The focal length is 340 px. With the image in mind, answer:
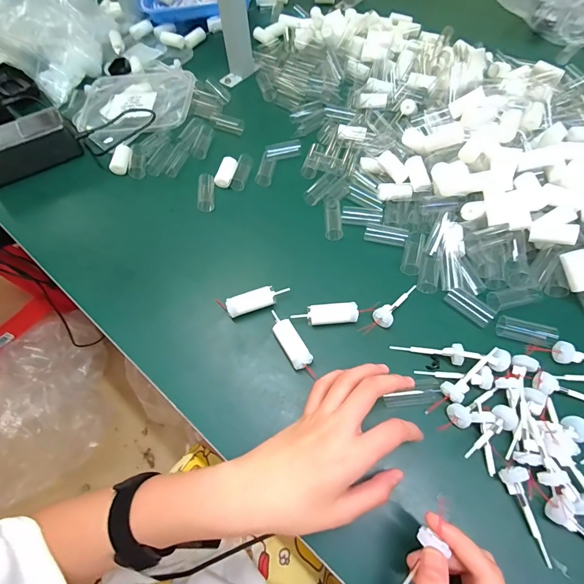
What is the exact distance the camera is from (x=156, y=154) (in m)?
0.488

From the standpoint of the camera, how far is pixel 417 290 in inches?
14.69

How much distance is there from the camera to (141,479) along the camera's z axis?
11.20 inches

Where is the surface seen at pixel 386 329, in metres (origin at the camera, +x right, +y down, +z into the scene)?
(0.098, 0.039, 0.353)

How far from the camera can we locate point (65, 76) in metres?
0.573

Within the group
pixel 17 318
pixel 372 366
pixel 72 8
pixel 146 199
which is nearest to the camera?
pixel 372 366

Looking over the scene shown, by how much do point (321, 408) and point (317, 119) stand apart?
1.391 feet

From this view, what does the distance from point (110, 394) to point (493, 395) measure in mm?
1078

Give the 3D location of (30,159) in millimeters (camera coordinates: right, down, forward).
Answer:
(-363, -184, 472)

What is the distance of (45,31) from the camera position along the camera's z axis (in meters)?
0.581

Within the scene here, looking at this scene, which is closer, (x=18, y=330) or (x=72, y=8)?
(x=72, y=8)

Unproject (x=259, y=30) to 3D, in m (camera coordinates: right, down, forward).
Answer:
(-0.061, -0.490, 0.638)

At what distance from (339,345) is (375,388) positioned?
89mm

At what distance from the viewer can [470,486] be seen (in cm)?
28.5

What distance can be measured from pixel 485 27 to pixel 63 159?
86.4cm

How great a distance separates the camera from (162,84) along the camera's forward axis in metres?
0.547

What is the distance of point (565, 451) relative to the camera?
27.7cm

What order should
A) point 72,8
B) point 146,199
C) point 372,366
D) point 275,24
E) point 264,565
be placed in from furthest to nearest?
1. point 275,24
2. point 72,8
3. point 146,199
4. point 264,565
5. point 372,366

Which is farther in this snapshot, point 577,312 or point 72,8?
point 72,8

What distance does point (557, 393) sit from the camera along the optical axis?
12.33 inches

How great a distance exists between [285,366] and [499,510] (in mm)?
212

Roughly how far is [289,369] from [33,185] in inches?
17.87

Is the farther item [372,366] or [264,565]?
[264,565]
